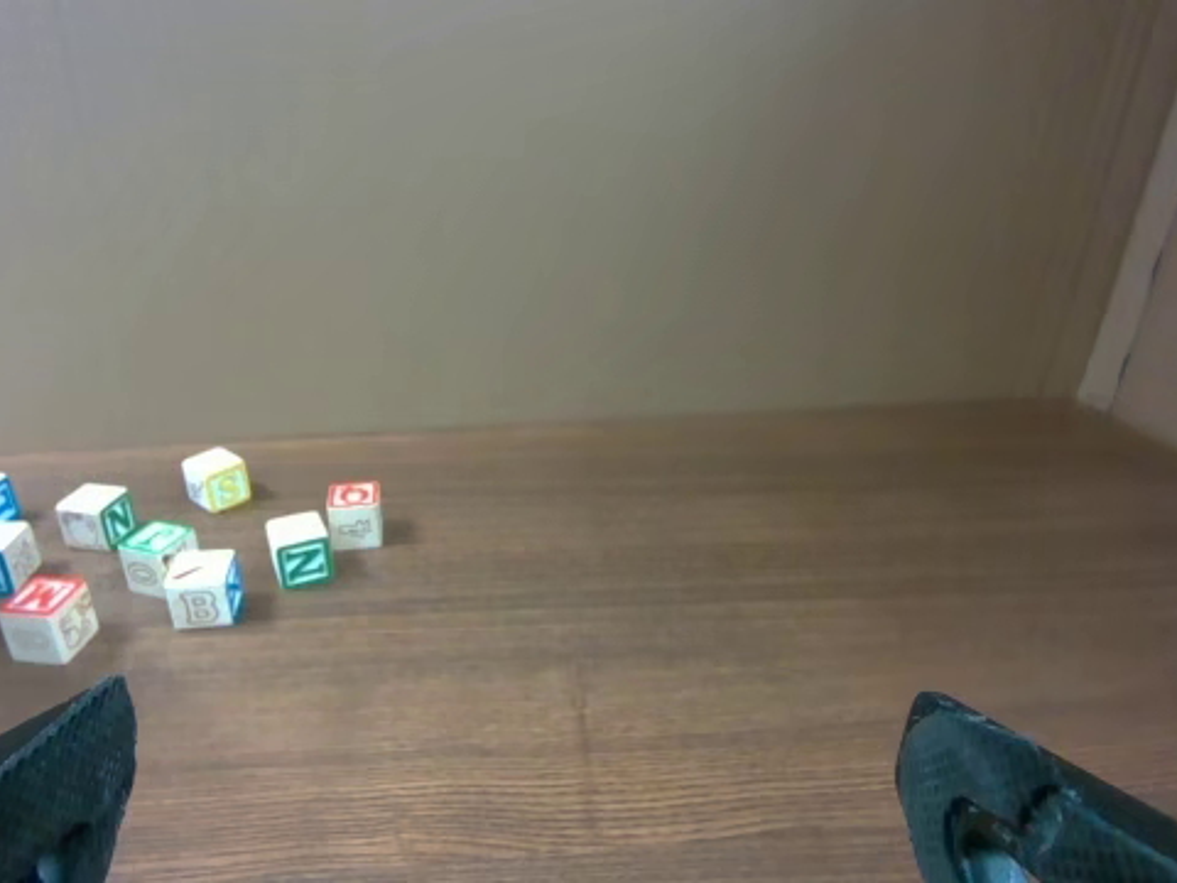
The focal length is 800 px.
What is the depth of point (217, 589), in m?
0.40
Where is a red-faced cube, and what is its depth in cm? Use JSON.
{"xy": [47, 616], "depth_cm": 38.0}
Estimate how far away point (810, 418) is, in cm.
64.1
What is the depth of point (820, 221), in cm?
59.2
